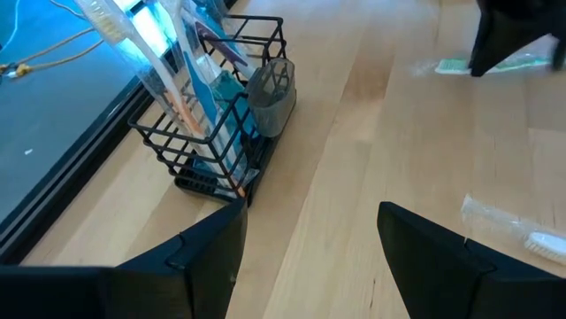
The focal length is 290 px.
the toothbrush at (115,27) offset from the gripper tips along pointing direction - 8.0 cm
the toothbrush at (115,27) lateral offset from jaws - left: 10.7 cm
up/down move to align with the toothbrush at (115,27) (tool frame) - up: 7.2 cm
